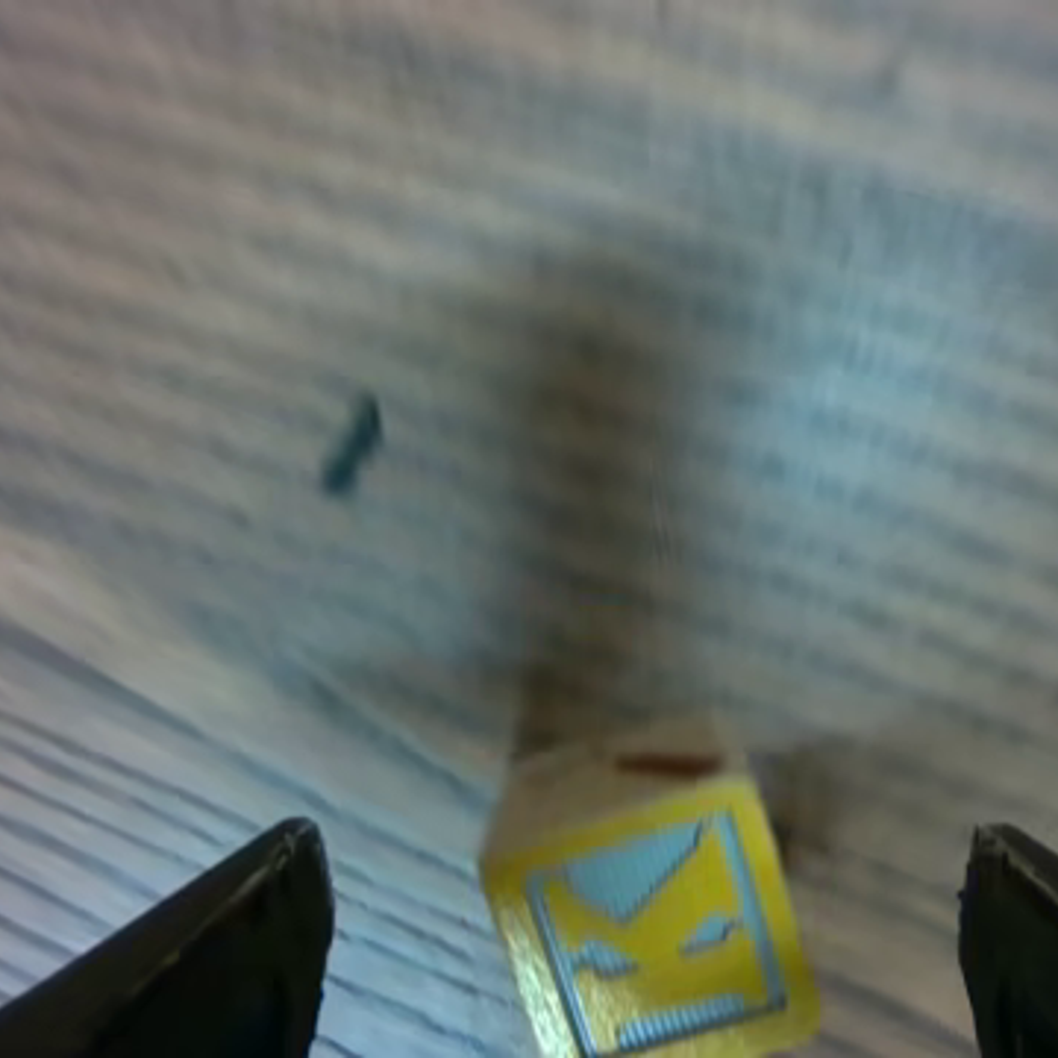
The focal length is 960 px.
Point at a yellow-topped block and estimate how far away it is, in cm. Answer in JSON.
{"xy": [633, 880], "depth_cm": 9.7}
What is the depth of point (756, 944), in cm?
9.8
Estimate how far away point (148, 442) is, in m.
0.123
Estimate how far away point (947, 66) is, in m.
0.122
